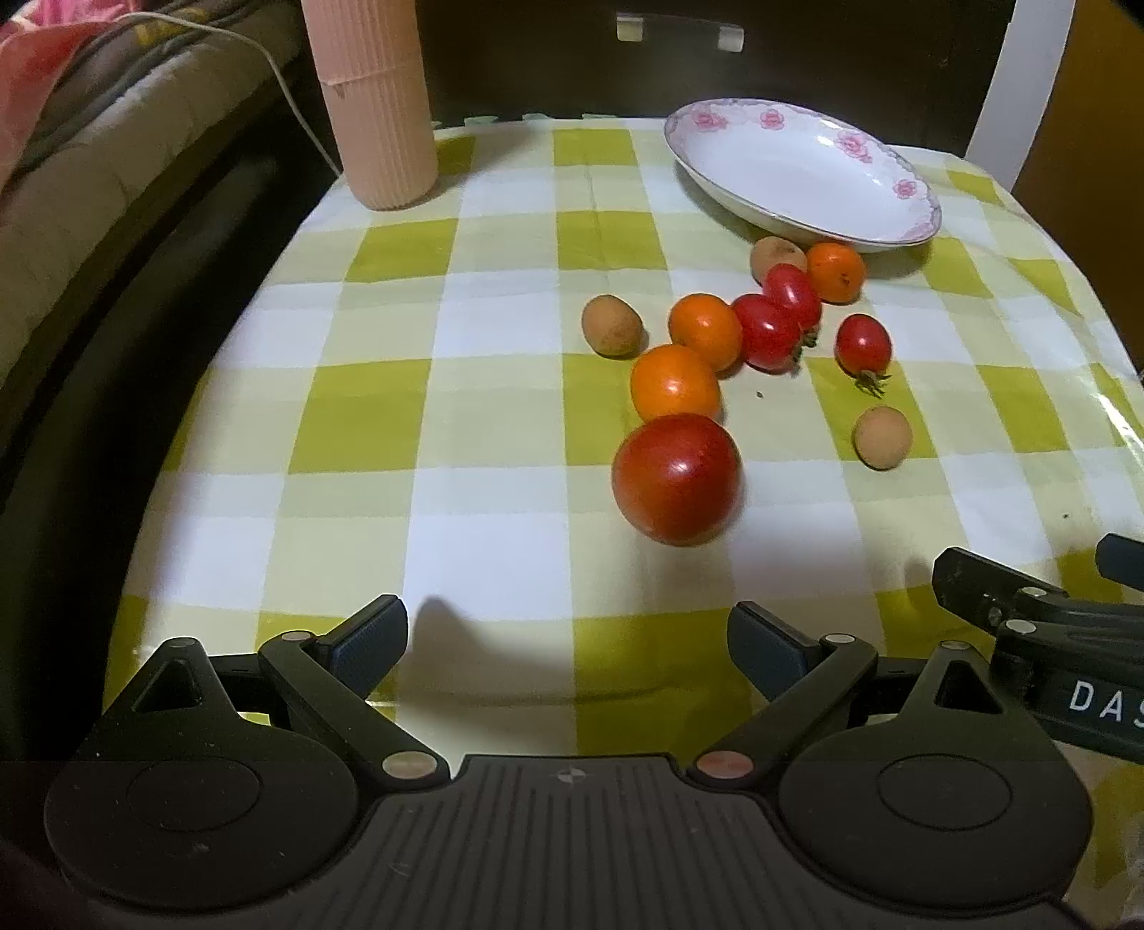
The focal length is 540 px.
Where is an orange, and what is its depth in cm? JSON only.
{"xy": [673, 379], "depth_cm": 18.9}
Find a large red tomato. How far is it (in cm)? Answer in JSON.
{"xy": [677, 469], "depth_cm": 15.7}
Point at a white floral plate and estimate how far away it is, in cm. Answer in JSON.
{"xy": [804, 176], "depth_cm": 30.2}
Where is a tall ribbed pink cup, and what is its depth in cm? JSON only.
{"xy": [367, 46], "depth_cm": 19.0}
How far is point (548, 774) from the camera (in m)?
0.060
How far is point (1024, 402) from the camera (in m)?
0.218
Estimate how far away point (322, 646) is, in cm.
10.0
